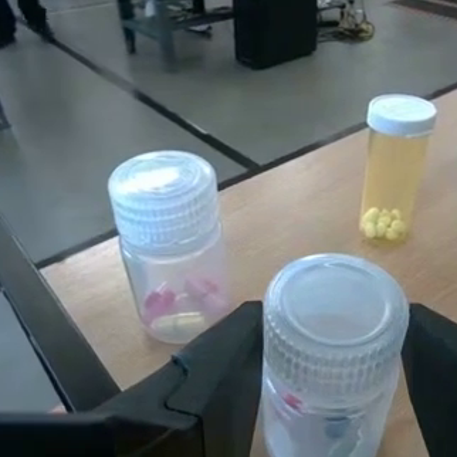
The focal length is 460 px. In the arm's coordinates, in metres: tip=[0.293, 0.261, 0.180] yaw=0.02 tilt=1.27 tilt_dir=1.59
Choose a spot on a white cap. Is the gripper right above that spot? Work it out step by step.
White cap: at (400, 112)
Spot straight below the gripper: (340, 325)
Gap right in the picture ≈ 0.029 m
Gap up in the picture ≈ 0.096 m
Picture right, in the arm's axes = (cos(yaw), sin(yaw)) = (cos(0.02), sin(0.02)) = (1.000, 0.020)
Picture up, in the arm's axes = (-sin(yaw), cos(yaw)) = (-0.020, 1.000)
Move = gap right × picture right + gap up × picture up = 0.029 × (1.000, 0.020) + 0.096 × (-0.020, 1.000) = (0.027, 0.097) m
New position = tip + move = (0.293, 0.261) + (0.027, 0.097) = (0.320, 0.358) m
Distance to move = √(0.027² + 0.097²) = 0.101 m
Lined up (within 0.02 m)? 0.101 ≥ 0.02, so no
